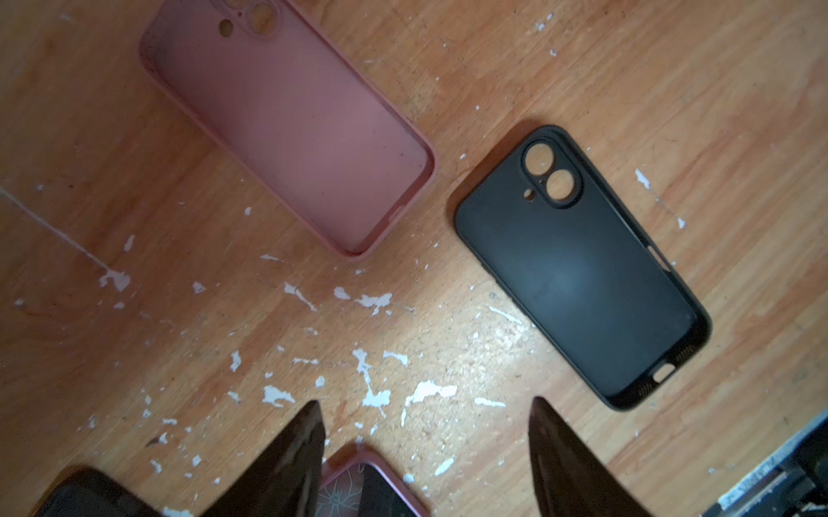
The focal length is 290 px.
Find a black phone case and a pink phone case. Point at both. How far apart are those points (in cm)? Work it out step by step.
Black phone case: pixel (613, 307), depth ≈ 16.4 cm
Pink phone case: pixel (254, 72), depth ≈ 15.3 cm
Offset in the image plane ≈ 22.9 cm
Depth offset = 16.4 − 15.3 = 1.1 cm
Total distance = √(offset in the image plane² + depth offset²) = √(22.9² + 1.1²) = 22.9 cm
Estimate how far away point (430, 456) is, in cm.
17.7
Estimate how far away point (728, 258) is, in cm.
16.7
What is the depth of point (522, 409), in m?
0.175
